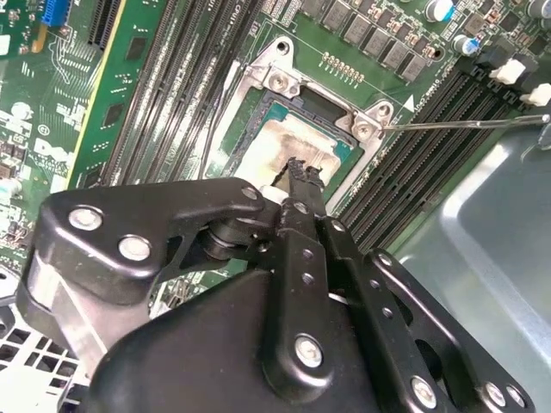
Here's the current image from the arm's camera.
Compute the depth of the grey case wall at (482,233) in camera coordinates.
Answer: about 6.5 in
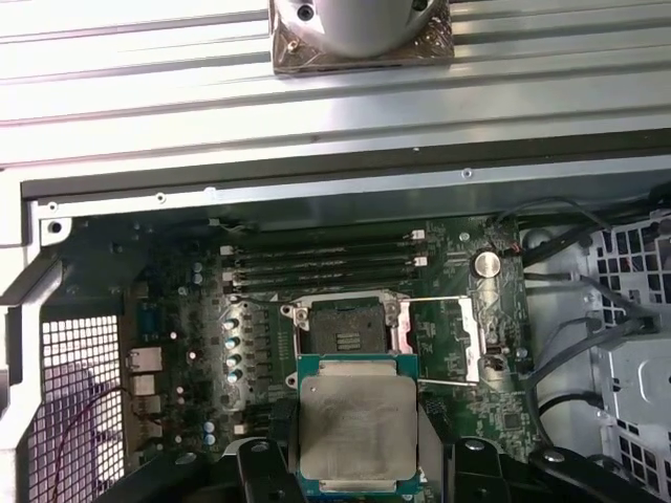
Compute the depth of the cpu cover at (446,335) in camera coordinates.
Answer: about 12.8 in
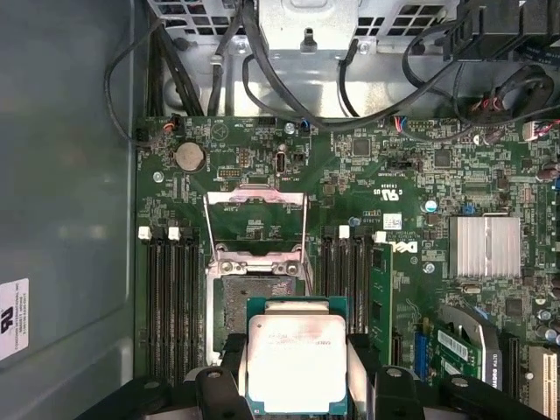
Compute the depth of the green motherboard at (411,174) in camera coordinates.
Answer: about 9.8 in
